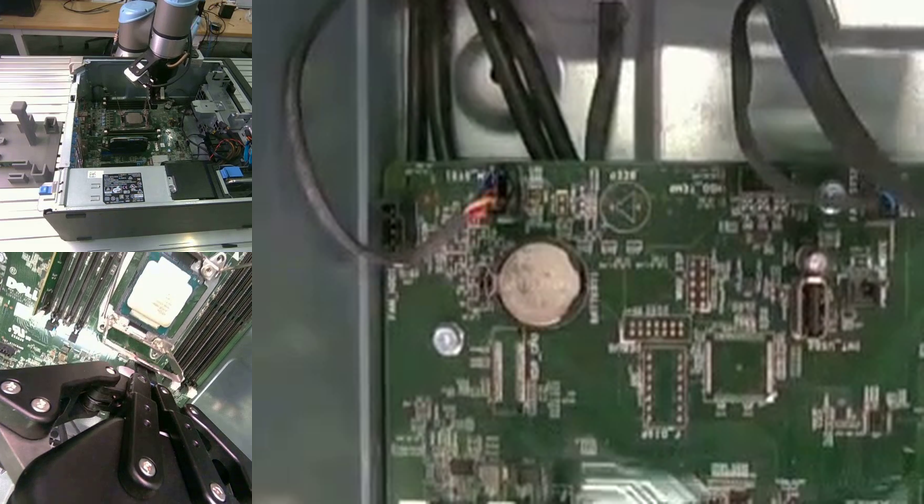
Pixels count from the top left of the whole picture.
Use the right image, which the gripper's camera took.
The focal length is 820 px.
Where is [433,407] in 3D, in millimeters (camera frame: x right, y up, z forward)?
(-38, -39, 211)

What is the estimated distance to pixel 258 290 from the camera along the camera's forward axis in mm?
163

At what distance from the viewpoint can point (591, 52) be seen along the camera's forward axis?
8.77 inches

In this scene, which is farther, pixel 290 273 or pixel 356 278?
pixel 356 278

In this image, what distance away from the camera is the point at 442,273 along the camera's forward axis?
21.1 cm

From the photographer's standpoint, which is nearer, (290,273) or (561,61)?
(290,273)

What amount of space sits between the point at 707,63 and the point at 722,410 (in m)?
0.09

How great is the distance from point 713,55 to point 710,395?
89mm

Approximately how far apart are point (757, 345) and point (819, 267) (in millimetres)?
27

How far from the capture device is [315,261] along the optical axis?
0.604ft

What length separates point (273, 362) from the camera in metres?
0.17

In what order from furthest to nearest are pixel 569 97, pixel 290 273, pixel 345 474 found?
pixel 569 97 → pixel 345 474 → pixel 290 273

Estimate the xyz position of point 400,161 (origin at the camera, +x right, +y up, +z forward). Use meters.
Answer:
(-0.046, 0.022, 0.214)

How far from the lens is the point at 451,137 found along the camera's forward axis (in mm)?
226

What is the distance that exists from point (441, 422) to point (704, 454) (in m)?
0.07

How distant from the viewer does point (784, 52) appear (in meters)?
0.13

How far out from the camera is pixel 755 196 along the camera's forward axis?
0.655ft
